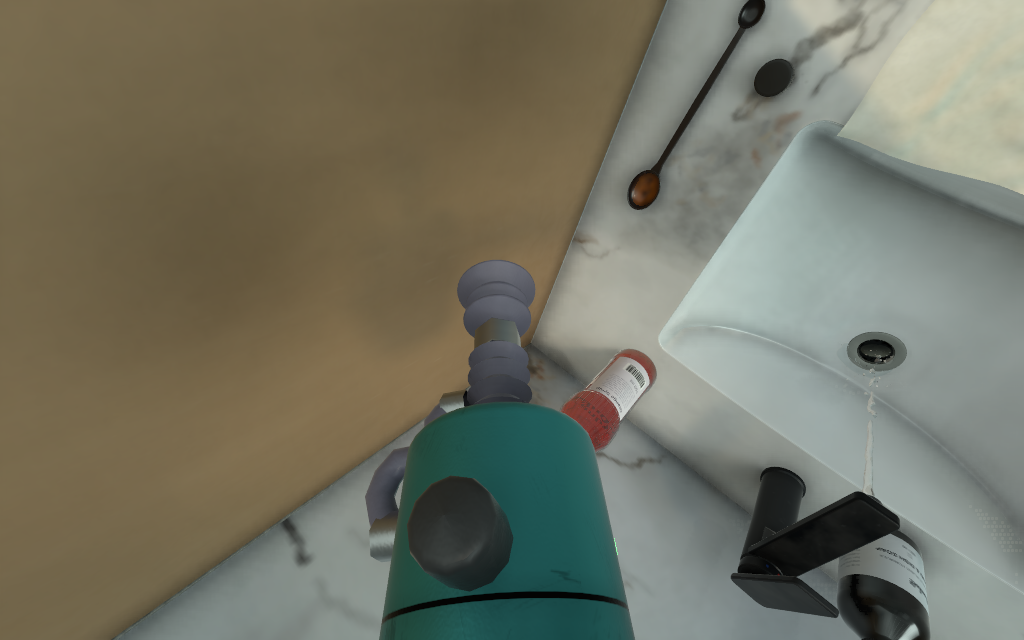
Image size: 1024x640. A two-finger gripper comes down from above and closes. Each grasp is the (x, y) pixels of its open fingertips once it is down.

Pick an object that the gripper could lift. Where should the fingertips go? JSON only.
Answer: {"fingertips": [[760, 108], [792, 44]]}

